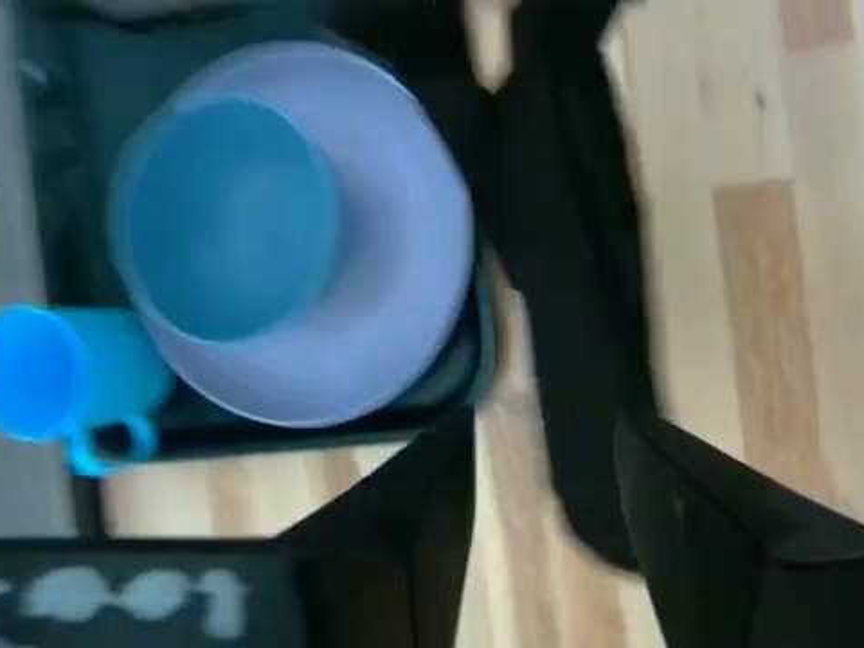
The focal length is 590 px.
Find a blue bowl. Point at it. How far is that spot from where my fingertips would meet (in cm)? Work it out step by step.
Where the fingertips would meet: at (551, 431), depth ~ 11.0 cm
Blue bowl: at (233, 216), depth ~ 39.9 cm
Forward = object depth - fingertip depth = 39.9 - 11.0 = 28.9 cm
Right of the fingertips ~ -19.1 cm
Down from the fingertips ~ -9.6 cm
Straight-line distance = sqrt(forward**2 + right**2 + down**2) = sqrt(28.9**2 + (-19.1)**2 + (-9.6)**2) = 35.9 cm
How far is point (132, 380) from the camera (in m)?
0.394
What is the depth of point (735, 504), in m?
0.067
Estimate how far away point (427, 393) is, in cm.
40.5
